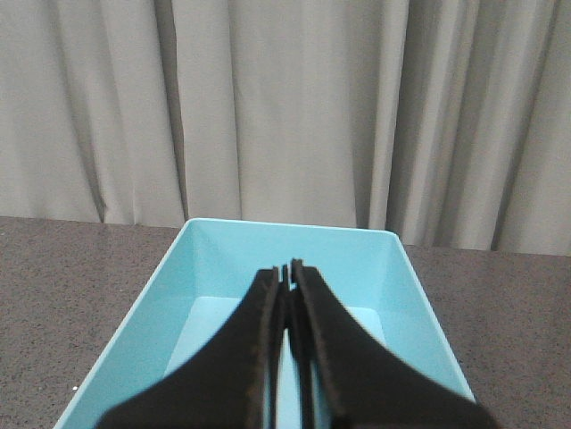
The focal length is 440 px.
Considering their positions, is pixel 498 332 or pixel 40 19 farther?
pixel 40 19

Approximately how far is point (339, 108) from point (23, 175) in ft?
1.67

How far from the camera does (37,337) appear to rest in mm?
459

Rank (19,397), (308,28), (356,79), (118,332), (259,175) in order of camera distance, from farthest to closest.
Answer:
(259,175) > (356,79) > (308,28) > (19,397) > (118,332)

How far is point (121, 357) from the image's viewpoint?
1.032 feet

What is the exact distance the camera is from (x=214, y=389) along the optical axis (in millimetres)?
63

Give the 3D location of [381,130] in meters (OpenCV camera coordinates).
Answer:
(0.141, -0.096, 0.650)

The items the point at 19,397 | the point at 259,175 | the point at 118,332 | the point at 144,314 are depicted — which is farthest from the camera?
the point at 259,175

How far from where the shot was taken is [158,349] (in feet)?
1.30

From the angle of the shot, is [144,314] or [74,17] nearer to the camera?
[144,314]

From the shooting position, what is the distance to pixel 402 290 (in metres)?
0.43

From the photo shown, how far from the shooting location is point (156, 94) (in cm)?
62.9

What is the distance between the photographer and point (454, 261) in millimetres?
671

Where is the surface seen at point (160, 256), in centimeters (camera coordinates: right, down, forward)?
(-18.1, 8.8, 63.0)

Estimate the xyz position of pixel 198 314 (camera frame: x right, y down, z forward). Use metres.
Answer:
(-0.100, 0.136, 0.502)

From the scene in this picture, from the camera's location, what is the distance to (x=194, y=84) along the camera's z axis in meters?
0.62

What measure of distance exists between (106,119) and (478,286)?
588mm

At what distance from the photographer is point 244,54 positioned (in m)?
0.63

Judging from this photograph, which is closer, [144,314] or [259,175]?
[144,314]

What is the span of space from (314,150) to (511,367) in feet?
1.23

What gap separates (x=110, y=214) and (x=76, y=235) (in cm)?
6.4

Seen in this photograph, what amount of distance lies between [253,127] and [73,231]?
326 millimetres

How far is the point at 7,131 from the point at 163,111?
0.25m
